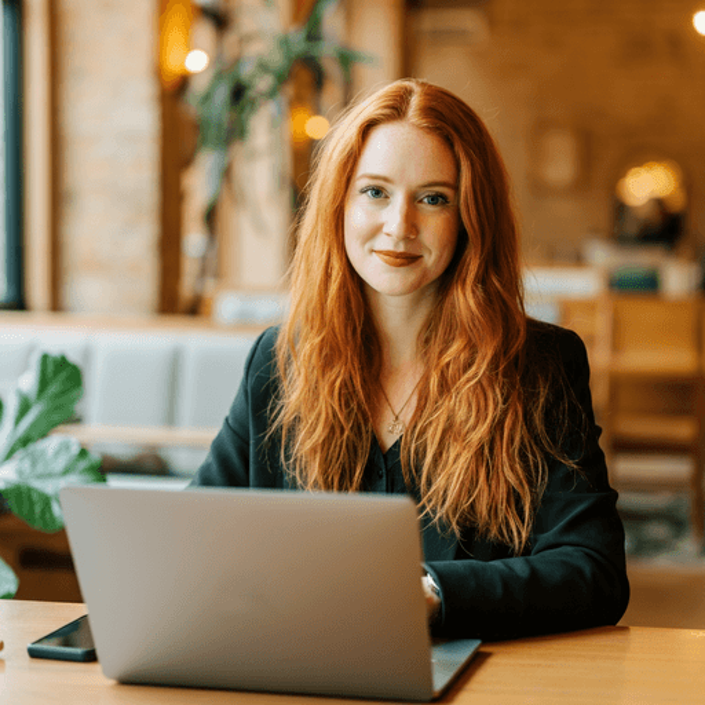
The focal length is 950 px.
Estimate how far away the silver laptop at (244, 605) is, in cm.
74.0
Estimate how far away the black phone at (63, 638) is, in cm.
88.8
